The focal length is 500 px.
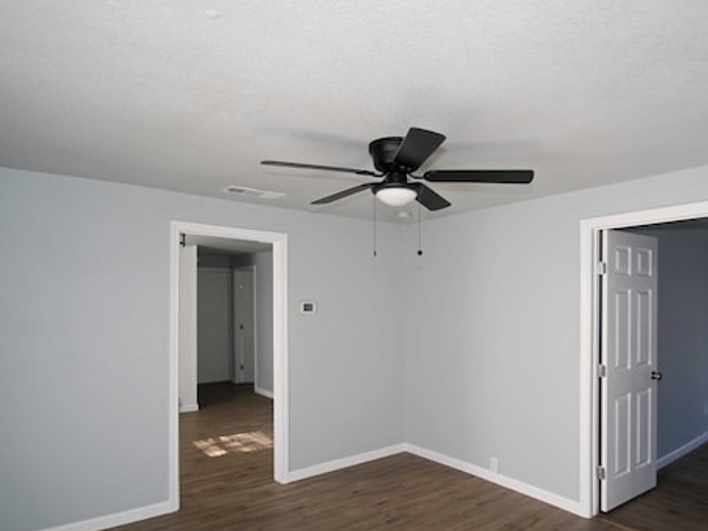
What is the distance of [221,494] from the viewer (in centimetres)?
420

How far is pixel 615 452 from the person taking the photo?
3.69m

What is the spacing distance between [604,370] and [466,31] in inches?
119

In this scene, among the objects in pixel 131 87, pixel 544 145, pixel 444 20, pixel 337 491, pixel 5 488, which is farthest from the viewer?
pixel 337 491

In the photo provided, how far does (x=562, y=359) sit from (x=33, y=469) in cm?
377

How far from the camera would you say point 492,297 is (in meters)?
4.38

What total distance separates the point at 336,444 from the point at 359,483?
1.69ft

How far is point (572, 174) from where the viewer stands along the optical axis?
324cm

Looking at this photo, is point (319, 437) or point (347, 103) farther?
point (319, 437)

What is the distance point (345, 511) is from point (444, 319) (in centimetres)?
197

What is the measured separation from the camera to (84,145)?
287 centimetres

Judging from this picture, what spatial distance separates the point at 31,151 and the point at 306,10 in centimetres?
228

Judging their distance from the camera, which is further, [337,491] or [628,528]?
[337,491]

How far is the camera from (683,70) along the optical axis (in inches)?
69.4

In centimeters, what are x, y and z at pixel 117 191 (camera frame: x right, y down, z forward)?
(-169, -52, 377)

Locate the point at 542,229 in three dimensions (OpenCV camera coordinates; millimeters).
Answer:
(1534, -294, 3969)

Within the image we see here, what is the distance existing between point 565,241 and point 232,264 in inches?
282

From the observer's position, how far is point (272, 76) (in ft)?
6.37

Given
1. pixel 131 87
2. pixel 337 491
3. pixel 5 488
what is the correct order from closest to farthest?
pixel 131 87 < pixel 5 488 < pixel 337 491

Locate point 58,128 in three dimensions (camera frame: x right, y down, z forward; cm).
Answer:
(-143, -67, 259)

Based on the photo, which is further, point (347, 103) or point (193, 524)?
point (193, 524)

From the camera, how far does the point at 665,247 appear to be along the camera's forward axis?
4754mm

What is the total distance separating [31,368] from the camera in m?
3.43
